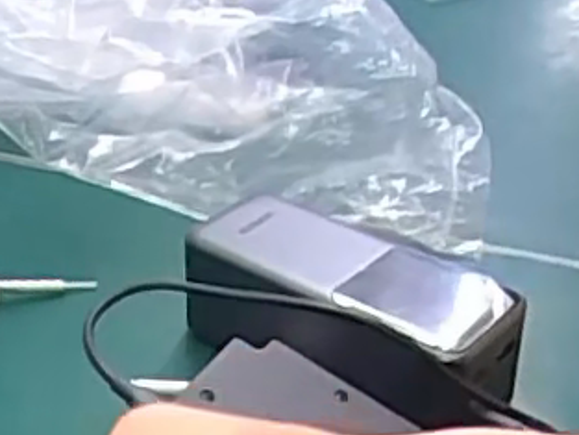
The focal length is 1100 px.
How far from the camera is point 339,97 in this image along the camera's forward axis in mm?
596

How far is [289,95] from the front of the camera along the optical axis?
607 millimetres

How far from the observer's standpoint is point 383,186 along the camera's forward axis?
53.4cm

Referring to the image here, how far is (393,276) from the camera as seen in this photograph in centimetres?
42.6

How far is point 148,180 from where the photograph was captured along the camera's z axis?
0.527 m

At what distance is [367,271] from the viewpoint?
42.5 cm

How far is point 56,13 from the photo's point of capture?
0.656m

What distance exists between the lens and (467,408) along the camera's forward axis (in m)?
0.401
